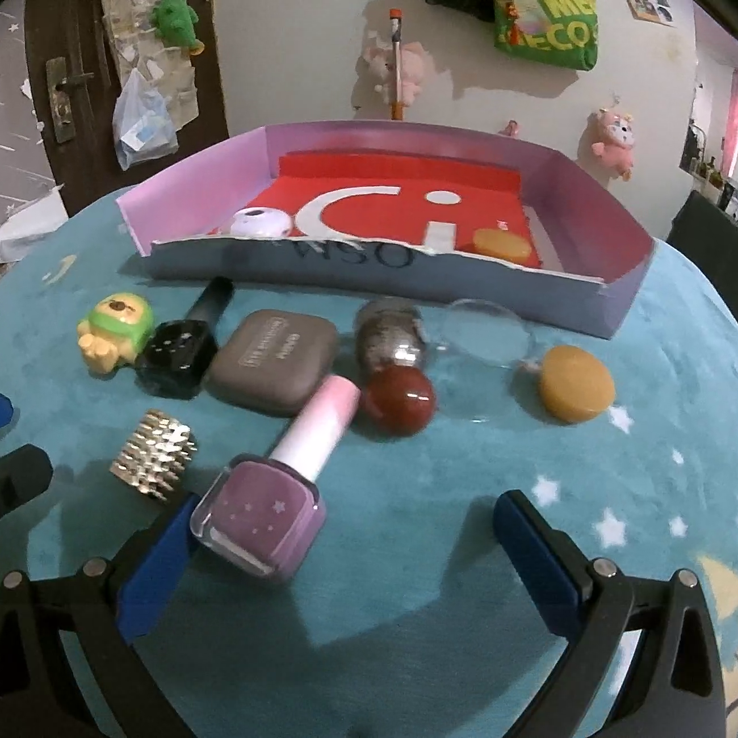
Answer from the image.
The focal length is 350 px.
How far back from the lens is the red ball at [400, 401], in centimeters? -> About 12.0 cm from the camera.
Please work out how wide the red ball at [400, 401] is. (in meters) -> It's about 0.025 m across.
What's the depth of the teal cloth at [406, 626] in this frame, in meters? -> Maybe 0.090 m.
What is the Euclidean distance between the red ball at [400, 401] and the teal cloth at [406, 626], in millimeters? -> ~76 mm
